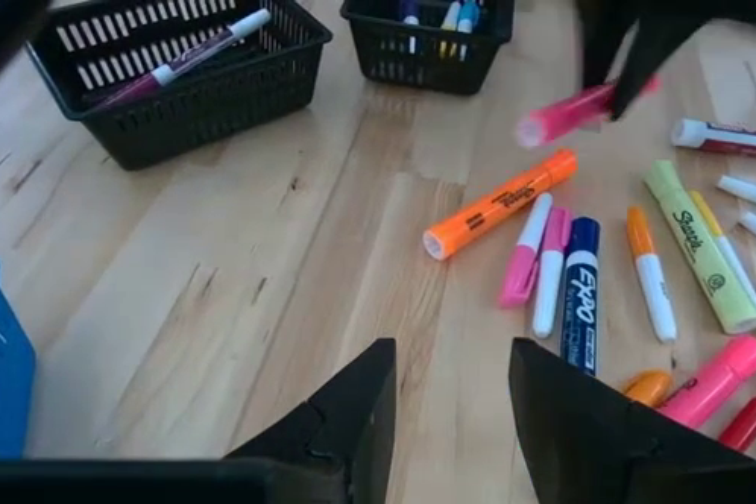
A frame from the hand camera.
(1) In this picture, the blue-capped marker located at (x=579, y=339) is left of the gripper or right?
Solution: Right.
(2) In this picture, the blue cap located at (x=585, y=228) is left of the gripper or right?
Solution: Right.
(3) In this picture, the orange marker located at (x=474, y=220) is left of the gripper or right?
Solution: Right.
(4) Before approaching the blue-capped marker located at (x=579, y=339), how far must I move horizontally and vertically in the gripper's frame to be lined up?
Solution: 68 millimetres right; 51 millimetres down.
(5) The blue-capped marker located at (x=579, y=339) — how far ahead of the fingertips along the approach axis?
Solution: 112 millimetres.
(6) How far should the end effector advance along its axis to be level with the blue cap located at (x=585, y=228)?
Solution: 170 millimetres.
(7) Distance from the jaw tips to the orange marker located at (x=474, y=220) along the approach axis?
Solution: 172 millimetres.
